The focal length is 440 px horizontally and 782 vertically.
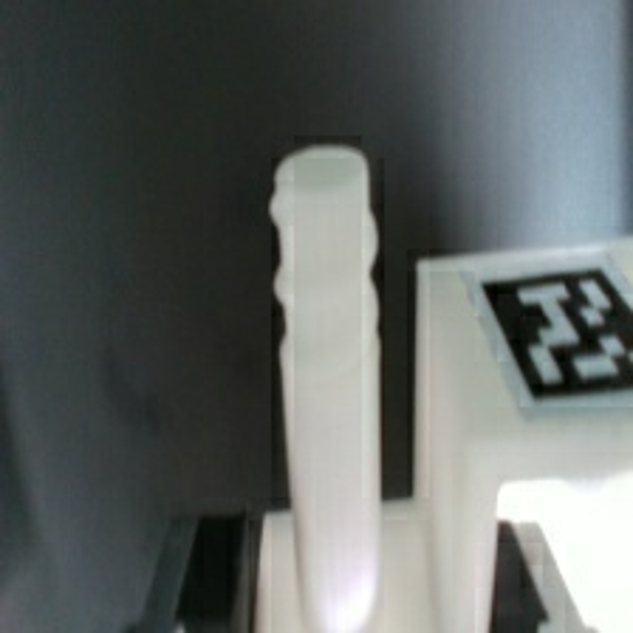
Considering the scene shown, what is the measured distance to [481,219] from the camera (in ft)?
0.438

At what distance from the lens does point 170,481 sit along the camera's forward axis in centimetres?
15.3

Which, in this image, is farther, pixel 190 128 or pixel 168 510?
pixel 168 510

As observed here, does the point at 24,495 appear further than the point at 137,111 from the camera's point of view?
Yes

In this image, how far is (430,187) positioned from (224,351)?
0.070 metres

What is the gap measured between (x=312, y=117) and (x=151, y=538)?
0.100m

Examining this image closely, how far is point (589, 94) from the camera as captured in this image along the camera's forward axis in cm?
12.5

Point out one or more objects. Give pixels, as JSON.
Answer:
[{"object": "tagged white block", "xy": [552, 382]}]

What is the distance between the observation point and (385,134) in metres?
0.129

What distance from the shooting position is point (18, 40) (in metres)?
0.124

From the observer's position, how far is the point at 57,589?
0.162m

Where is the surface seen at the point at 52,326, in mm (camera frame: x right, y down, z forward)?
(-85, 3, 142)

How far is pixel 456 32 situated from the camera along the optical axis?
0.122 meters

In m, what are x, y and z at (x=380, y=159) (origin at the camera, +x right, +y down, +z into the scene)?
(0.017, -0.025, 0.131)

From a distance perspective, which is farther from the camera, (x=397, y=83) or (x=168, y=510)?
(x=168, y=510)

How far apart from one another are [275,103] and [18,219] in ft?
0.263

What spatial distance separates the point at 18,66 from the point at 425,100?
11.5cm

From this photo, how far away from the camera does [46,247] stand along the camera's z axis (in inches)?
5.38
